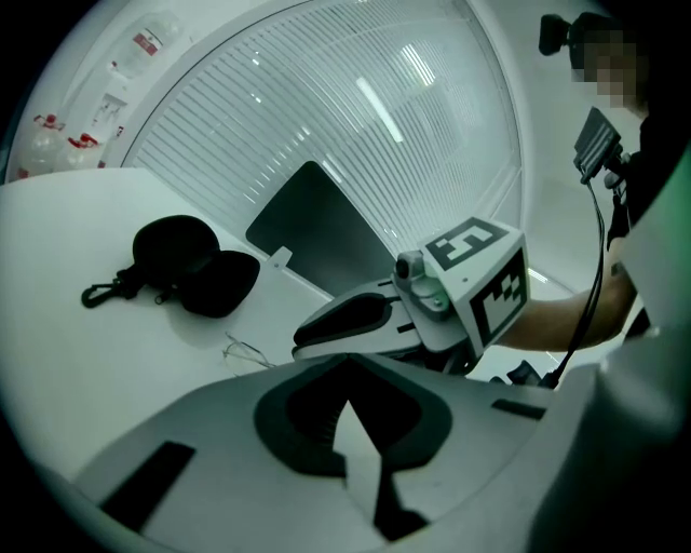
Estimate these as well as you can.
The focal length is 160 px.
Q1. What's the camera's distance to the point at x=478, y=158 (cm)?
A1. 53.3 cm

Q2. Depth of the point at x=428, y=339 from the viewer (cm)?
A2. 8.7 cm

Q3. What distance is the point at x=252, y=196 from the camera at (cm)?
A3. 31.7 cm

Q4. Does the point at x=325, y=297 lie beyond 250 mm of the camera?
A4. Yep

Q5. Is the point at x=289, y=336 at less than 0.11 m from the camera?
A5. Nope

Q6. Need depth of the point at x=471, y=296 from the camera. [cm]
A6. 7.0 cm

